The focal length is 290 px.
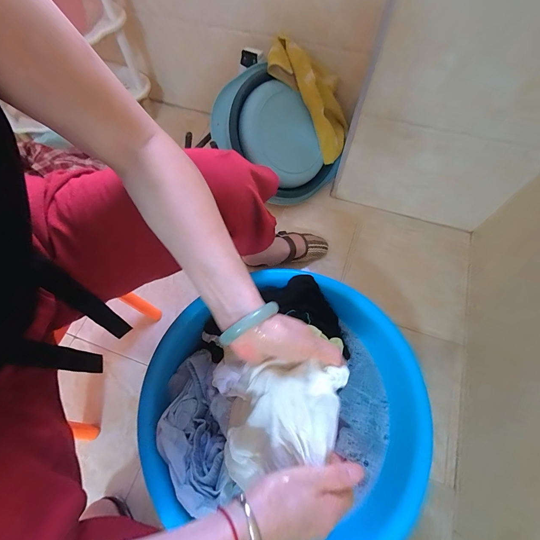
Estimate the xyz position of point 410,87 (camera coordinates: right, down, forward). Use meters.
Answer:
(0.281, -0.366, 0.596)

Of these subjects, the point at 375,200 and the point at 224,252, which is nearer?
the point at 224,252

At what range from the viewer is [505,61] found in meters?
0.503

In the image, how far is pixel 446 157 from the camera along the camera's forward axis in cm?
69.5

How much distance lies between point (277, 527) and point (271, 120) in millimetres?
830

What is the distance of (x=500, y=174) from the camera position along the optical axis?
0.681m

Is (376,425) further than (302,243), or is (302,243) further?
(302,243)

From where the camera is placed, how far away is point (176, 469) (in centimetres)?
45.0

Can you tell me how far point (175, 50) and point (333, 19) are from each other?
1.634 ft

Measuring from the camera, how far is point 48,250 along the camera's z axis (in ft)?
1.199

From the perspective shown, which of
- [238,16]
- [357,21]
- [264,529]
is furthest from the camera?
[238,16]

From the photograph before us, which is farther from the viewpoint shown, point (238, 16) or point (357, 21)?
point (238, 16)

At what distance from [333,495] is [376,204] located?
0.784 meters

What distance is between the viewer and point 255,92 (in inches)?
30.41

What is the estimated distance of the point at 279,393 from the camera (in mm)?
298

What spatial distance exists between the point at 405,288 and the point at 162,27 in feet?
3.412

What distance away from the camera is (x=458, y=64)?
522 mm

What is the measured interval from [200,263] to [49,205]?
0.233 metres

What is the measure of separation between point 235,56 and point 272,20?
0.153 m

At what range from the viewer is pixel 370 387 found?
1.995 ft

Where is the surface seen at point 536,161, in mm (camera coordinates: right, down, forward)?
(568, -232, 640)

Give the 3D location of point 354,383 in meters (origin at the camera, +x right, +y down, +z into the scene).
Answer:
(0.173, 0.234, 0.609)

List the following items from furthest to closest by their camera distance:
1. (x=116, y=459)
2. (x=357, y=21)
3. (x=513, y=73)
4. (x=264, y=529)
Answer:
(x=357, y=21) → (x=116, y=459) → (x=513, y=73) → (x=264, y=529)
